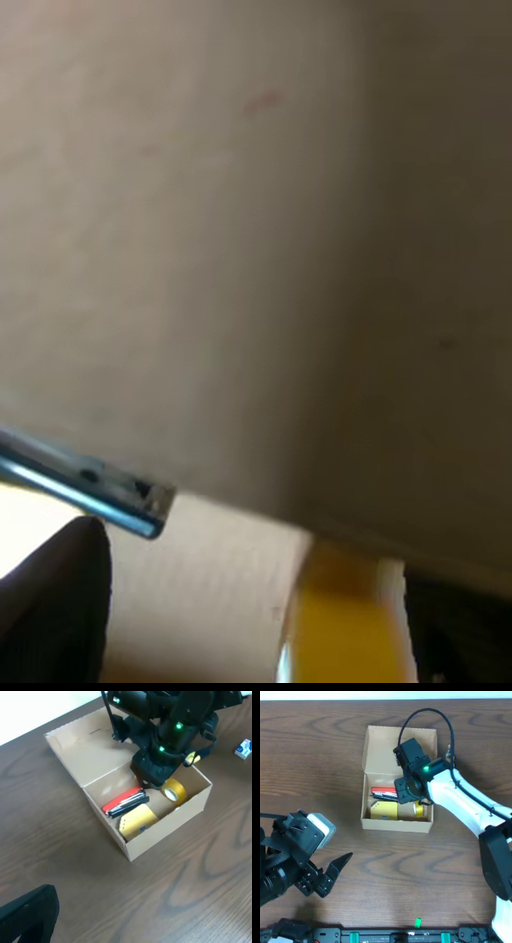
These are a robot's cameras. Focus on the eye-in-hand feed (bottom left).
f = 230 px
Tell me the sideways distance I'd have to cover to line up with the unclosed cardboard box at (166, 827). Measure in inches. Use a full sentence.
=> Taken left-right from the claw, the unclosed cardboard box at (166, 827) is located 0.4 inches right.
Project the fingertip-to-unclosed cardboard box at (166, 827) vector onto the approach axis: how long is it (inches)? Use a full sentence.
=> In the gripper's forward direction, the gap from the tips to the unclosed cardboard box at (166, 827) measures 11.9 inches.
